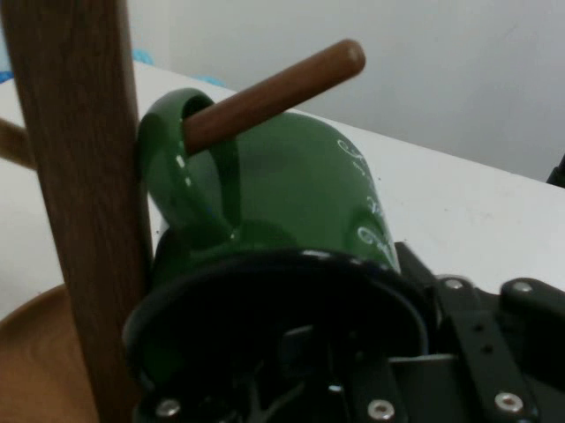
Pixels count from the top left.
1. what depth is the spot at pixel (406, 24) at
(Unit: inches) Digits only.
29.2
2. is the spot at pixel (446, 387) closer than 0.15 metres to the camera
yes
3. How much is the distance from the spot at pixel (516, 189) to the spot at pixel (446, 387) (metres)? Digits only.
0.336
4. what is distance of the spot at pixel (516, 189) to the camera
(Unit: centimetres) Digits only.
41.0
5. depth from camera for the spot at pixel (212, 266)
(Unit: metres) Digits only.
0.121
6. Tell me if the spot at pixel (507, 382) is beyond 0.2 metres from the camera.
no
